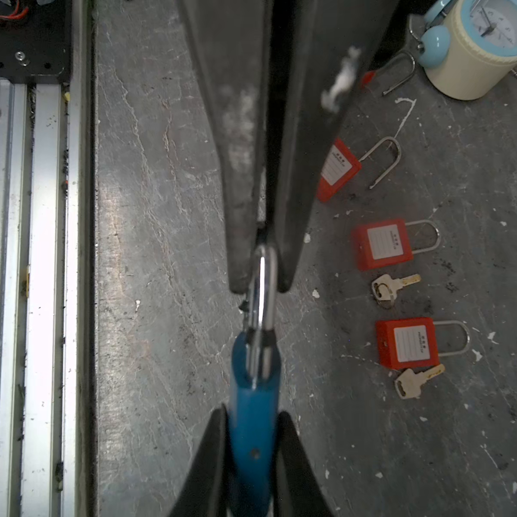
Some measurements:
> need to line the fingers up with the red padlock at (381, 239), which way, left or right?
right
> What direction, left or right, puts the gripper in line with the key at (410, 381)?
right
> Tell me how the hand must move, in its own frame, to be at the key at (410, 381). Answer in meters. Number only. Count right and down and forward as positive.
[0.150, 0.130, 0.129]
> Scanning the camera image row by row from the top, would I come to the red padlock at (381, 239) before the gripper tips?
yes
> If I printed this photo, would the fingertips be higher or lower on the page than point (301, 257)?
lower
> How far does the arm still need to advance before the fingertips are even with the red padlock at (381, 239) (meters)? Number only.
0.183
